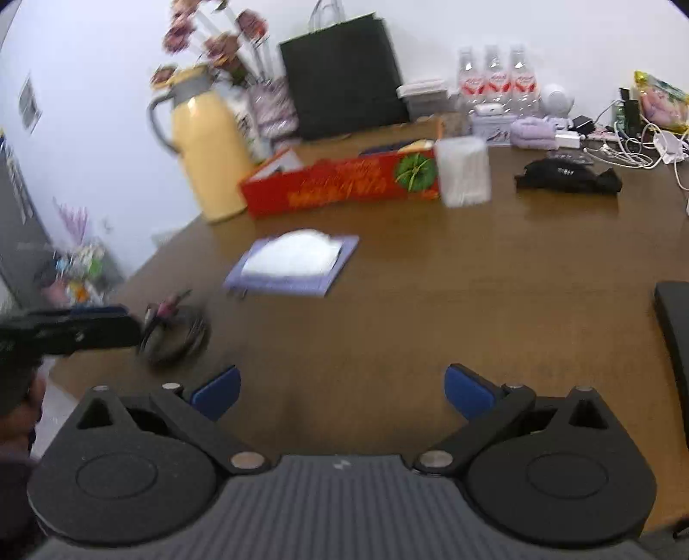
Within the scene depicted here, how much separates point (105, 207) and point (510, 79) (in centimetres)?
175.7

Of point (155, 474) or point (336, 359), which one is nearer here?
point (155, 474)

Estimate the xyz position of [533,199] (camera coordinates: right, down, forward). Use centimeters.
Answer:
(24.4, -11.4, 35.2)

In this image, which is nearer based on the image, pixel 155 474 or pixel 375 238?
pixel 155 474

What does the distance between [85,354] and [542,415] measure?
20.29 inches

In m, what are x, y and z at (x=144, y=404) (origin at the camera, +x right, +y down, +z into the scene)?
(-0.056, 0.032, 0.072)

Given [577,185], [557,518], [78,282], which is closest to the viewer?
[557,518]

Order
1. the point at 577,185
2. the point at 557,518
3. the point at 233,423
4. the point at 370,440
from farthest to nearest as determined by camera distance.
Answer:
the point at 577,185, the point at 233,423, the point at 370,440, the point at 557,518

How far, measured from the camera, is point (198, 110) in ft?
1.57

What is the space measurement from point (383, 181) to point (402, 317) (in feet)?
0.80

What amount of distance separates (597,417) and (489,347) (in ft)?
0.48

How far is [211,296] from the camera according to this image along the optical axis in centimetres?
36.3

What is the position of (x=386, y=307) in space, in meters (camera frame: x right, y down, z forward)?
(0.035, 0.017, 0.269)

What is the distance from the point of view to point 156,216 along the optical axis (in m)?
1.20

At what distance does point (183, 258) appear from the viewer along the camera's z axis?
0.50 metres

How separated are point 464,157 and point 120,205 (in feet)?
4.99

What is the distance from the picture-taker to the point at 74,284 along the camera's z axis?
1.44 meters

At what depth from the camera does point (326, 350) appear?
0.25 metres

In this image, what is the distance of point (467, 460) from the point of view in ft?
0.18

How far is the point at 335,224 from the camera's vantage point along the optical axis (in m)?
0.42

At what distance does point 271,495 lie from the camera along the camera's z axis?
0.148 ft

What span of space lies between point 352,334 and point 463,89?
0.63m
